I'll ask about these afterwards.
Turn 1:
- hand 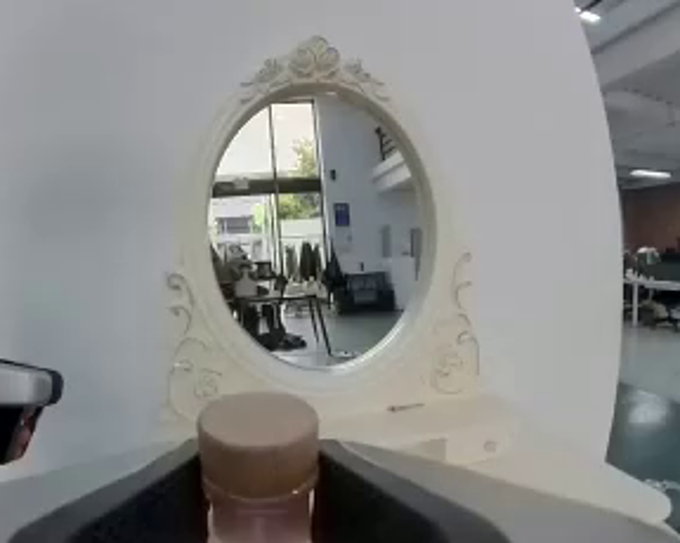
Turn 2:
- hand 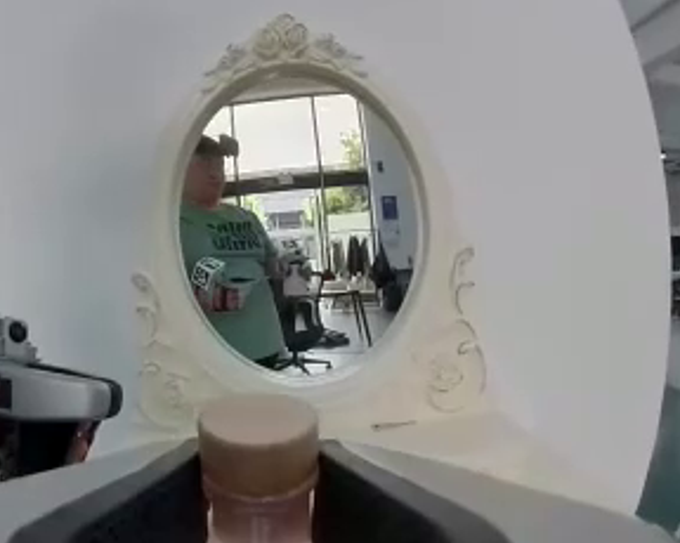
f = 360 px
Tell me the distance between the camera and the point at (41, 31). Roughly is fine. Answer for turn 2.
It's roughly 0.54 m from the lens.
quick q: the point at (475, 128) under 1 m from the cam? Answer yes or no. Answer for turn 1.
Yes.
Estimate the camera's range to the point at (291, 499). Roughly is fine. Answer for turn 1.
Looks like 0.09 m.
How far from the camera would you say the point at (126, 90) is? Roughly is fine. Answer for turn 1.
0.59 m.
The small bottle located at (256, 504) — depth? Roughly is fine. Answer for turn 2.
The small bottle located at (256, 504) sits about 0.08 m away.
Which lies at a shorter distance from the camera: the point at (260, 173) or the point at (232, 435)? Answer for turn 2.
The point at (232, 435) is closest.
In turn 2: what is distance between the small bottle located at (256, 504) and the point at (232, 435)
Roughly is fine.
About 0.02 m apart.
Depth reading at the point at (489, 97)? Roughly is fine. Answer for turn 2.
About 0.65 m from the camera.
